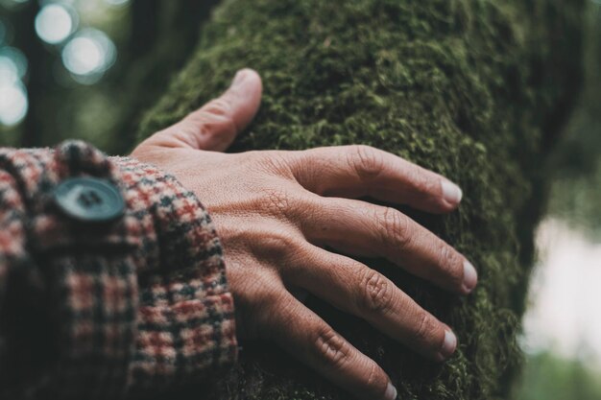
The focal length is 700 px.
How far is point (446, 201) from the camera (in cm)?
36.8
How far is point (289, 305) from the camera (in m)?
0.32
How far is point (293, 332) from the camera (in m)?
0.32
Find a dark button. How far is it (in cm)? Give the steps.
Location: (89, 200)
Edges: (54, 193), (124, 206)
Size in pixels = sqrt((124 - 54)**2 + (206 - 193)**2) = 71 px
Real size ~ 2.7 cm
Depth = focal length * real size / size in pixels = 700 * 2.7 / 71 = 26.6 cm
